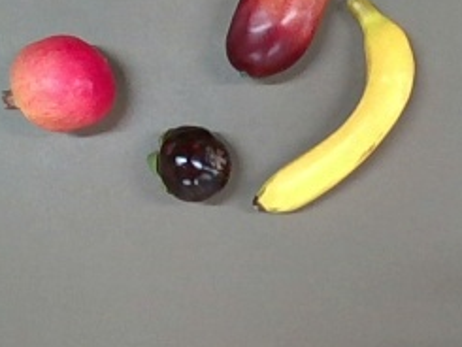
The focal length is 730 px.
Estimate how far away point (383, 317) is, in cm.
63.1
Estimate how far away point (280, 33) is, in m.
0.561
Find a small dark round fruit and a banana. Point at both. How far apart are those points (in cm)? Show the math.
Small dark round fruit: at (193, 163), depth ~ 57.3 cm
Banana: at (312, 174), depth ~ 58.4 cm
Gap in the image plane ~ 9.3 cm
Depth gap = 58.4 - 57.3 = 1.1 cm
Total distance = sqrt(gap in the image plane**2 + depth gap**2) = sqrt(9.3**2 + 1.1**2) = 9.4 cm
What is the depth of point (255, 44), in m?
0.565
